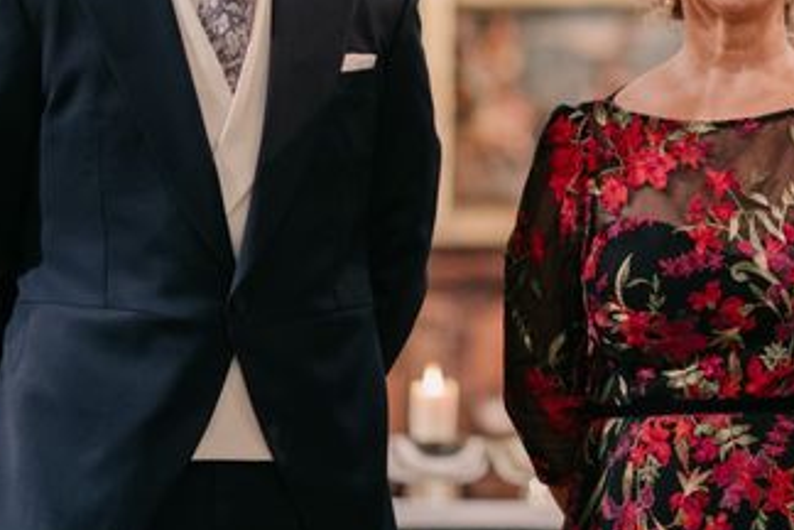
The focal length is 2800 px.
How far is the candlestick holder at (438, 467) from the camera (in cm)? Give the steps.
Edges: (388, 466), (488, 469)
True size ≈ 23.2 cm
Size in pixels = sqrt((488 - 388)^2 + (469 - 466)^2) = 100 px
Distance = focal length * true size / size in pixels = 2800 * 23.2 / 100 = 649.6 cm
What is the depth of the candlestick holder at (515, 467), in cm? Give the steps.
Edges: (496, 438), (535, 505)
True size ≈ 19.3 cm
Size in pixels = sqrt((535 - 496)^2 + (505 - 438)^2) = 78 px
Distance = focal length * true size / size in pixels = 2800 * 19.3 / 78 = 692.8 cm
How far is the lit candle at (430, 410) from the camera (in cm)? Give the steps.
Edges: (434, 362), (434, 448)
True size ≈ 19.9 cm
Size in pixels = 448 - 362 = 86 px
Distance = focal length * true size / size in pixels = 2800 * 19.9 / 86 = 647.9 cm
